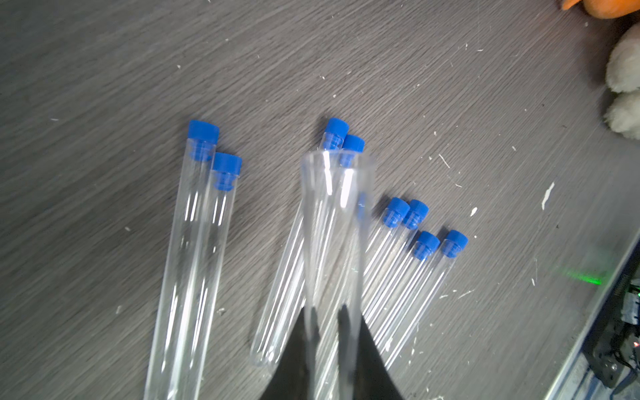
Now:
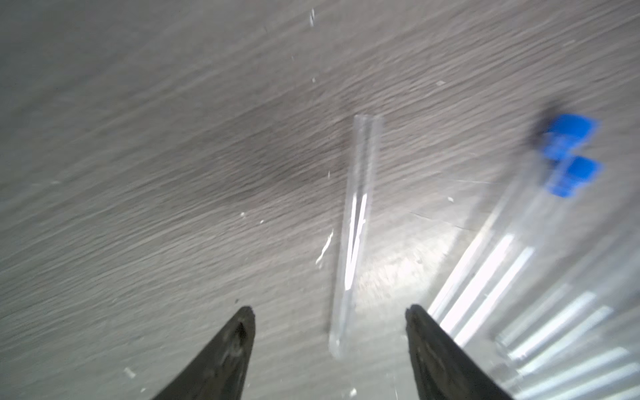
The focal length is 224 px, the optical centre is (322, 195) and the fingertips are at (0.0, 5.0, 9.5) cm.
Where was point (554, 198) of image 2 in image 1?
[216, 192]
